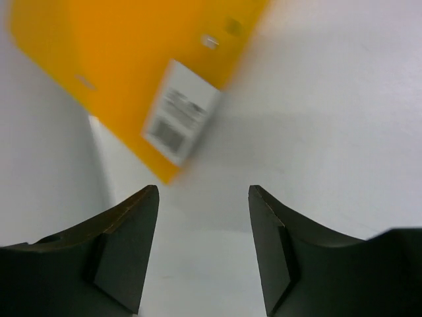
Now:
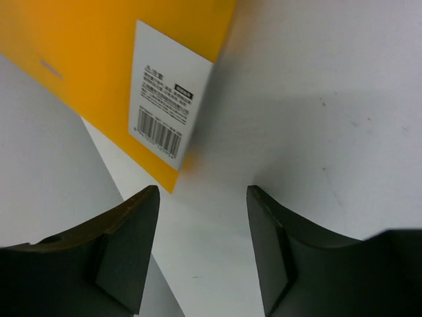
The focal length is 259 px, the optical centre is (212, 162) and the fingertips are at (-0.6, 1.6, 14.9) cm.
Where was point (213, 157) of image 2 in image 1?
[206, 159]
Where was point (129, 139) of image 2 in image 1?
[138, 139]
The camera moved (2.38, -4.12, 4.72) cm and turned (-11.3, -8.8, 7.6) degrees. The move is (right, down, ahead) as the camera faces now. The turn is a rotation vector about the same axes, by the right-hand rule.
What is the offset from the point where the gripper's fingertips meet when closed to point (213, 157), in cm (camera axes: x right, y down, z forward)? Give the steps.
Match in image 1: (206, 159)
Lens distortion: small
Without the rotation = (206, 159) rotated by (11.3, 8.8, -7.6) degrees = (242, 105)
Parallax in y = 105 − 157 = -52 px
Pixels from centre = 105 − 162 = -57 px
Depth = (focal length × move down − pixels from centre × move ahead) ÷ parallax = (259 × (-4.12) − (-57) × 4.72) ÷ (-52) = (-1067.08 − (-269.04)) ÷ (-52) = -798.04 ÷ (-52) = 15.3 cm
Right of the camera = (x − centre x) × depth ÷ focal length = (213 − 212) × 15.3 ÷ 259 = 0.1 cm
Down from the camera = (y − centre y) × depth ÷ focal length = (157 − 162) × 15.3 ÷ 259 = -0.3 cm
Offset = (right, down, depth) − fingertips = (0.1, -0.3, 15.3) − (-0.6, 1.6, 14.9) = (0.7, -1.9, 0.4) cm
If I closed now, would that point be between the fingertips? no
